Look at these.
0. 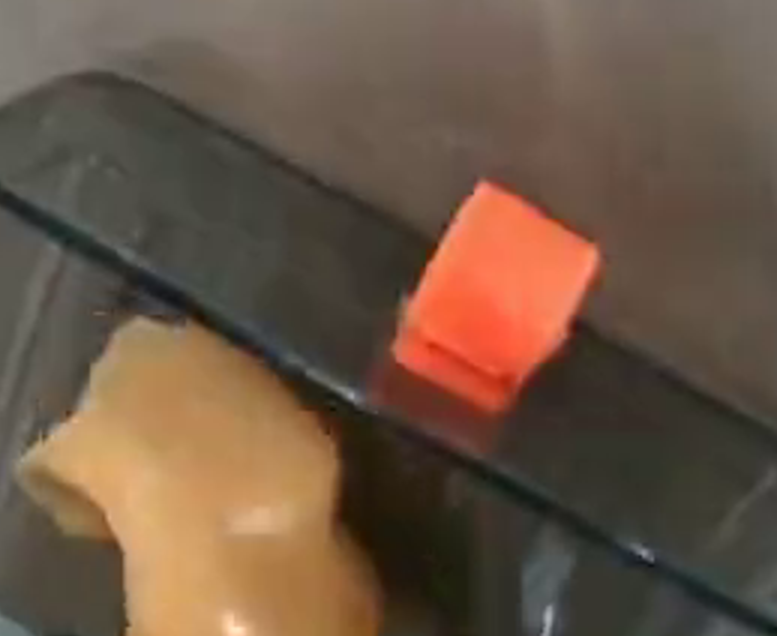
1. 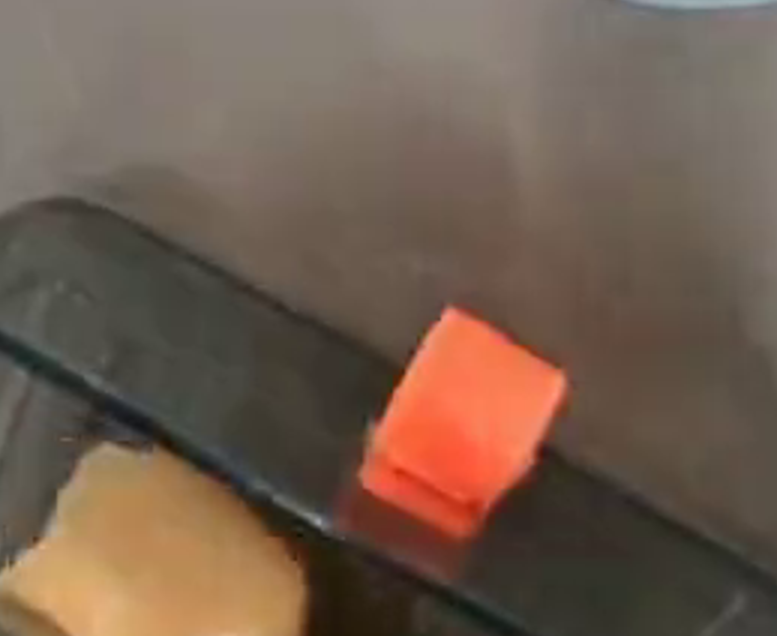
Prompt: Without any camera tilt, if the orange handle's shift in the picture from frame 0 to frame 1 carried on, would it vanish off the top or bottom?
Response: bottom

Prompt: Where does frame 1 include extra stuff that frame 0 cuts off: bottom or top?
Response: top

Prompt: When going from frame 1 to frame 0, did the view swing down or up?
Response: down

